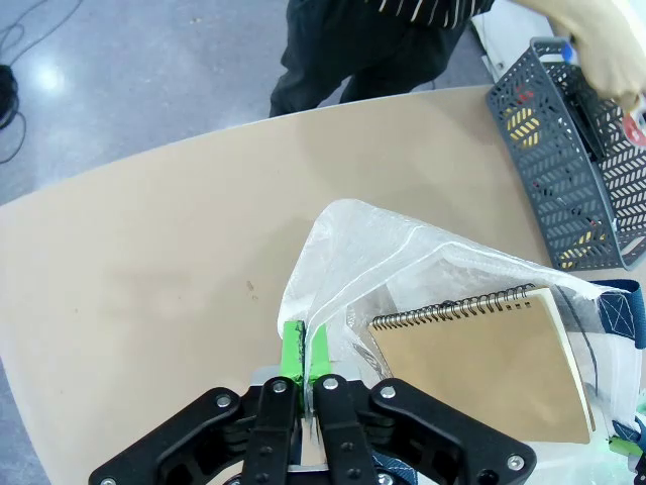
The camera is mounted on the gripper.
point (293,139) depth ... 0.391m
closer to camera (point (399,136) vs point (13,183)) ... Point (399,136)
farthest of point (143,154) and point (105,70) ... Point (105,70)
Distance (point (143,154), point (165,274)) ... 0.134m
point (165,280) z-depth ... 0.345m
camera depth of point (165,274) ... 0.346m
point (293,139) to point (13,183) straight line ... 1.460m
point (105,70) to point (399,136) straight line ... 1.466m
